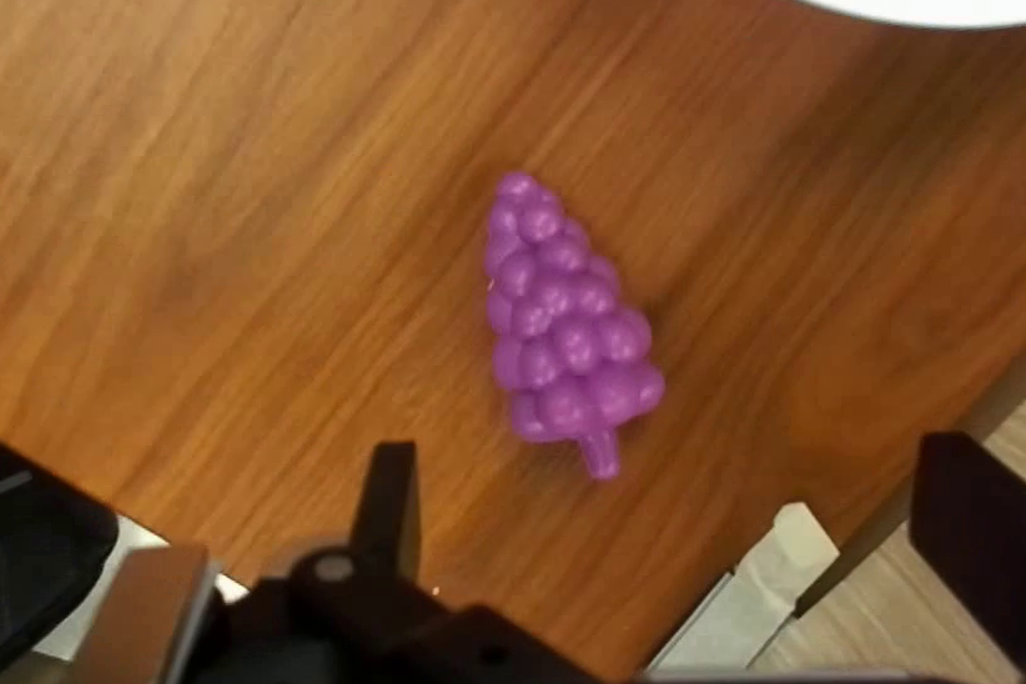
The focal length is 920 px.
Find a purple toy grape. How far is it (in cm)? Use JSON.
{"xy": [576, 373], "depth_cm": 23.7}
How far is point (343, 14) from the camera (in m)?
0.236
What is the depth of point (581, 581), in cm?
29.0
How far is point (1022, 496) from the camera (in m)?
0.132
